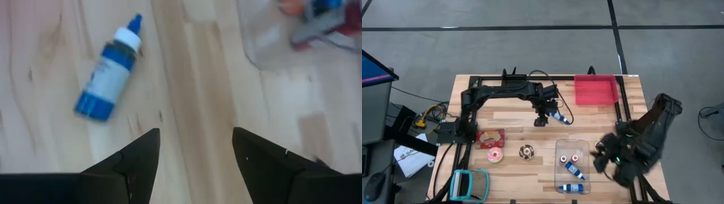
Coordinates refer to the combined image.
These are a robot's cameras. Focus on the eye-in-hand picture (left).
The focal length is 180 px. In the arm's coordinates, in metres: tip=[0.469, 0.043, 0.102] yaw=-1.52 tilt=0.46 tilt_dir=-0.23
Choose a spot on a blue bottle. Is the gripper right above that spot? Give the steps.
Blue bottle: at (108, 74)
Spot straight below the gripper: (179, 128)
Error right in the image: about -0.071 m
Error up in the image: about 0.054 m
Image right, in the arm's axes = (cos(yaw), sin(yaw)) = (cos(-1.52), sin(-1.52)) = (0.051, -0.999)
Image up, in the arm's axes = (-sin(yaw), cos(yaw)) = (0.999, 0.051)
Move = error right * image right + error up * image up = -0.071 * (0.051, -0.999) + 0.054 * (0.999, 0.051) = (0.050, 0.074) m
New position = tip + move = (0.469, 0.043) + (0.050, 0.074) = (0.519, 0.117) m
Distance to move = sqrt(0.050^2 + 0.074^2) = 0.089 m
Lined up (within 0.02 m)? 0.089 >= 0.02, so no
